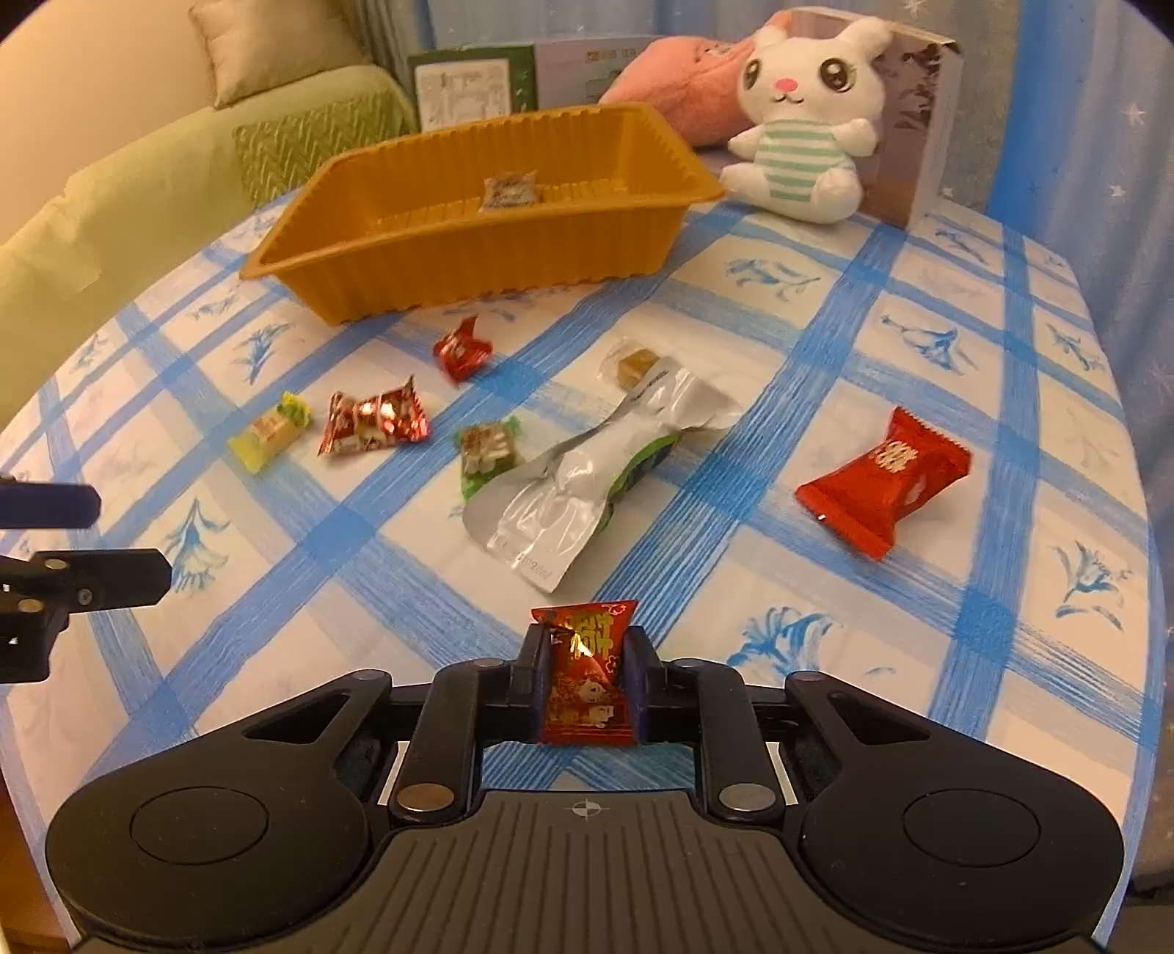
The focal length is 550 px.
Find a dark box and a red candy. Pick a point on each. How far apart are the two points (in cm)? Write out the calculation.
Dark box: pixel (916, 110), depth ≈ 29.1 cm
Red candy: pixel (587, 678), depth ≈ 13.2 cm
Gap across the image ≈ 44.6 cm
Depth gap = 29.1 - 13.2 = 15.9 cm
Straight-line distance = √(gap across the image² + depth gap²) = √(44.6² + 15.9²) = 47.3 cm
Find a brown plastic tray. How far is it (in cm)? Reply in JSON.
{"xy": [469, 271], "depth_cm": 28.9}
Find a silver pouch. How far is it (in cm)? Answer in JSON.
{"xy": [579, 478], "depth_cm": 19.8}
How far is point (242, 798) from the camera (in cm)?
4.9
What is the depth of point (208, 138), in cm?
85.3
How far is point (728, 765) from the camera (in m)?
0.064
